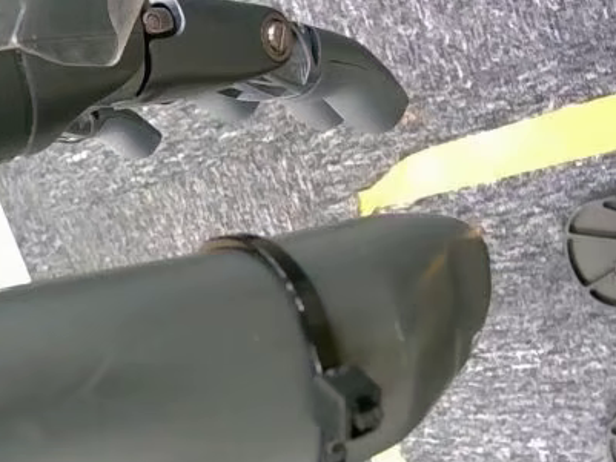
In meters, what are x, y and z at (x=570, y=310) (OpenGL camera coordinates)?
(0.206, -0.064, -0.545)

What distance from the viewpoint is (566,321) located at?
1.805 ft

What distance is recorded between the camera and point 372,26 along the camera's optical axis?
54.9 centimetres

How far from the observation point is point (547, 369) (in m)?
0.572

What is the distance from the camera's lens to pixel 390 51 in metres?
0.548

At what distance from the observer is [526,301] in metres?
0.561

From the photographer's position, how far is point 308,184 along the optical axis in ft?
2.057

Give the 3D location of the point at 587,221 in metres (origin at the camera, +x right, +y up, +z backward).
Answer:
(0.202, 0.005, -0.509)

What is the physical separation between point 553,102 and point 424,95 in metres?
0.096

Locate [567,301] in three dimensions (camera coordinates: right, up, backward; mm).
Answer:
(203, -57, -544)

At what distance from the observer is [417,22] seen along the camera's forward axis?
1.743 feet

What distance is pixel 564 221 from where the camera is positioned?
52.4cm

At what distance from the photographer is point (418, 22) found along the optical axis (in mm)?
531

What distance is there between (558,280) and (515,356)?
0.083m

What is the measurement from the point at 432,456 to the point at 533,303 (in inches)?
8.10

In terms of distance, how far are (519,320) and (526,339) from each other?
0.064ft

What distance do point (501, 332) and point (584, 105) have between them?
19.8 cm
